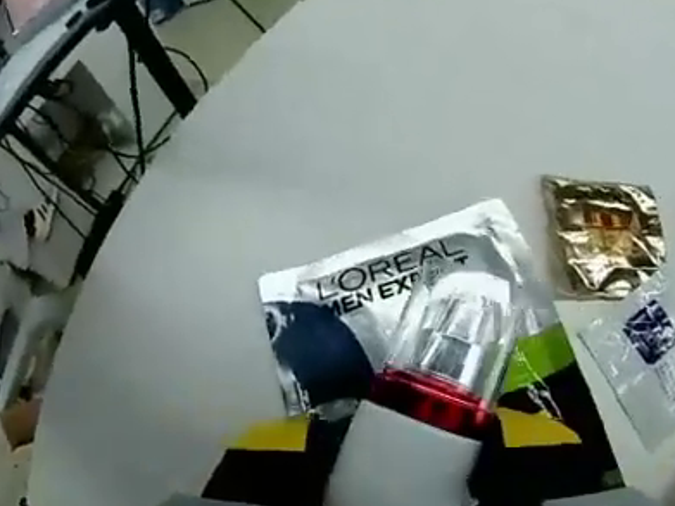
Camera distance of the point at (168, 403)? Use inches. Tell me briefly.
Looks like 6.4 in.
Please report the distance between the lens and the point at (246, 413). Use inches. Tell me briefly.
The depth is 5.9 in.
Am I right that the point at (406, 244) is closer to the camera than the point at (111, 113), or not?
Yes.
Tell me the distance from the viewpoint to the point at (674, 480). Use inches. Tell me briefly.
3.1 in or so.
When you look at this photo, can you tell me which of the two, the point at (119, 126) or the point at (451, 144), is positioned farther away from the camera that took it? Tell me briefly.
Looks like the point at (119, 126).
How far is the point at (451, 144) located from the point at (168, 403)? Use inches. Tell me briefly.
Roughly 8.0 in.
